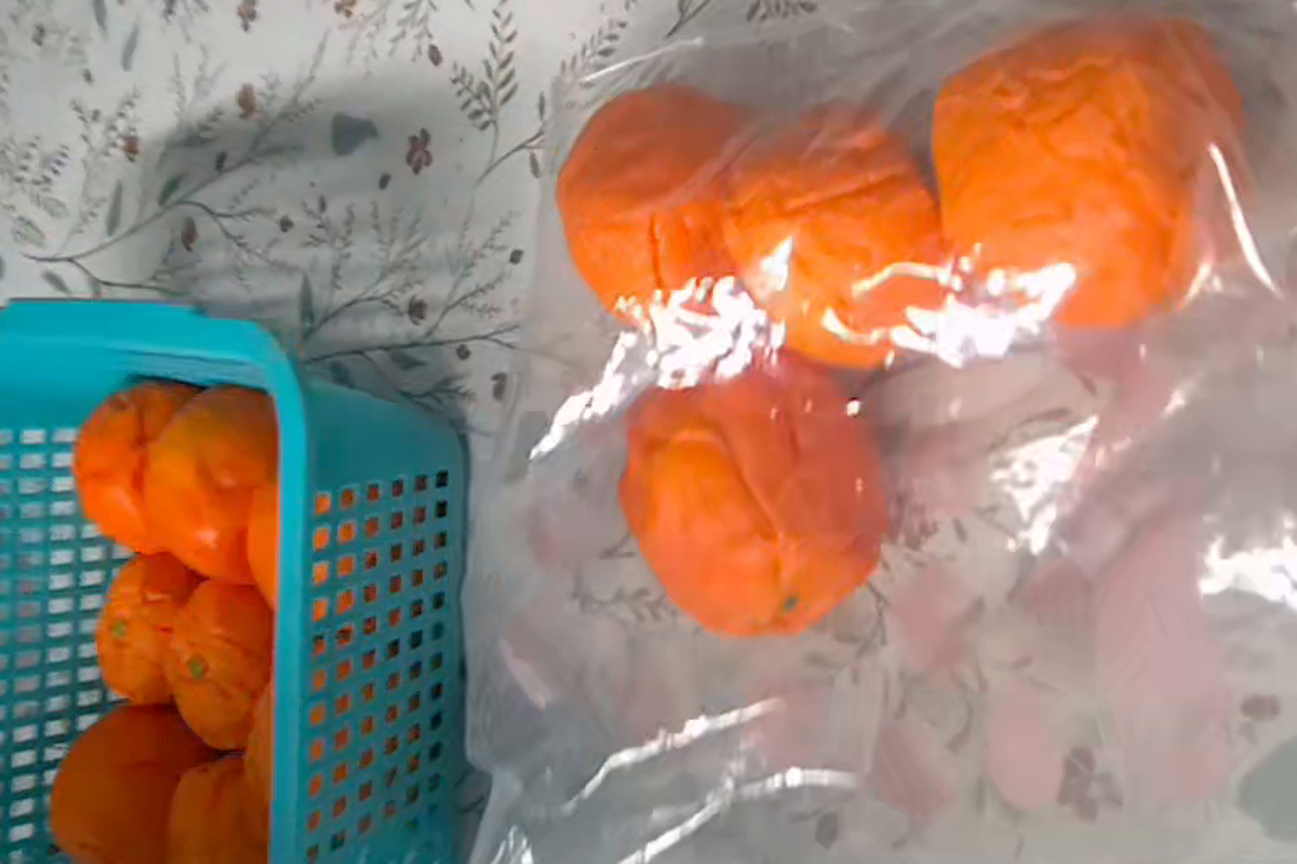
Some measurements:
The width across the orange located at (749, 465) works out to 0.070 m.
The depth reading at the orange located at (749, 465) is 0.296 m.
